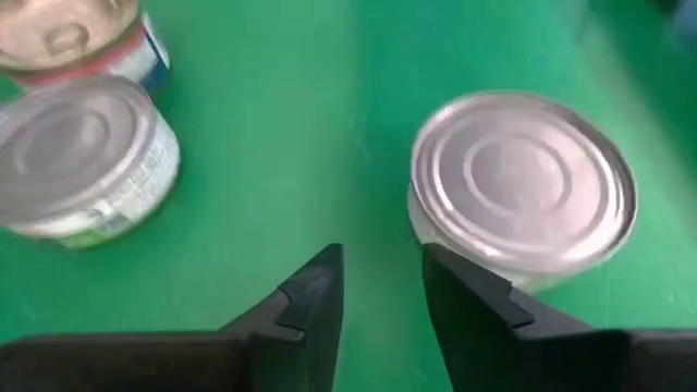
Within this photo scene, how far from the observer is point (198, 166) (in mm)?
192

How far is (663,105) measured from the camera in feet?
0.656

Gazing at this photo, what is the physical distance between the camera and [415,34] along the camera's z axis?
0.799 feet

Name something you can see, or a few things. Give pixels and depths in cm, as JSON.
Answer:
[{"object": "silver tin", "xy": [523, 186], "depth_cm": 13.0}]

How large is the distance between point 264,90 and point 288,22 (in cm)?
7.2

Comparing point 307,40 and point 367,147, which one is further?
point 307,40

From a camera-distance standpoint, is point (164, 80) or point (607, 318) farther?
point (164, 80)

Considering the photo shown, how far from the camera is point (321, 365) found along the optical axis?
0.071m

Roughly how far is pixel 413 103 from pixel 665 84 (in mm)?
150

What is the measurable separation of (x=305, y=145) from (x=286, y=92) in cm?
4.5

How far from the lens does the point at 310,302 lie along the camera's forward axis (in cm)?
6.8

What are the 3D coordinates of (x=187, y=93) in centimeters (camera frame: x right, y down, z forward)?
(-10.5, -6.6, 22.3)

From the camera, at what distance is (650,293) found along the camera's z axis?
0.481 feet

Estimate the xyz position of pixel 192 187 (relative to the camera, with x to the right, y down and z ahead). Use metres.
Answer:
(-0.085, -0.005, 0.185)

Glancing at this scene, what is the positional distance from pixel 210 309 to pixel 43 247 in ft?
0.311

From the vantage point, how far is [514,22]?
0.806 feet

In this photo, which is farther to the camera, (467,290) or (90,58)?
(90,58)

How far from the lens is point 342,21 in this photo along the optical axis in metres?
0.255
